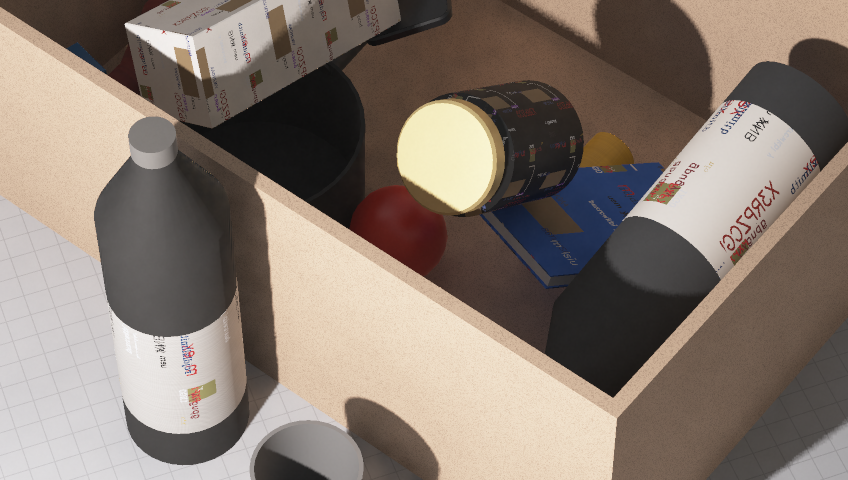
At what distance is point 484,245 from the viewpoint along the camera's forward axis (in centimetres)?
210.2

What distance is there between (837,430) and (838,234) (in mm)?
155

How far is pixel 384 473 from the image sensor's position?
1984 millimetres

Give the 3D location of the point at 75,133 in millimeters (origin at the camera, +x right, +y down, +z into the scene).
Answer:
(-244, -75, 1984)

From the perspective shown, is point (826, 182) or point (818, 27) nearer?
point (826, 182)

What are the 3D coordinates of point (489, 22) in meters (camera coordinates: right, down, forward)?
(0.052, -0.172, 2.237)

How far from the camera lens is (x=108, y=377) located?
2035 mm

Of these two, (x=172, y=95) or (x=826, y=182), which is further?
(x=172, y=95)

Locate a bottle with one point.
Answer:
(173, 300)

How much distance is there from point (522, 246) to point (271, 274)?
0.584 ft

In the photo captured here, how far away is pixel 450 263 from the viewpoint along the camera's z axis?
209.2cm

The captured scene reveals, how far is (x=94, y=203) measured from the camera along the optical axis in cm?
203.8

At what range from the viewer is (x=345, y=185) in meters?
2.033

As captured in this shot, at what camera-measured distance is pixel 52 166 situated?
6.706ft

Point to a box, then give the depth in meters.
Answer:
(242,49), 1.979 meters

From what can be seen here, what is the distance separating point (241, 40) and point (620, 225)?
0.295 m

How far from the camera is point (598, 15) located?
2177 mm

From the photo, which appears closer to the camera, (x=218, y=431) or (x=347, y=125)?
(x=218, y=431)

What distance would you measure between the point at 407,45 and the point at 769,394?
1.410 ft
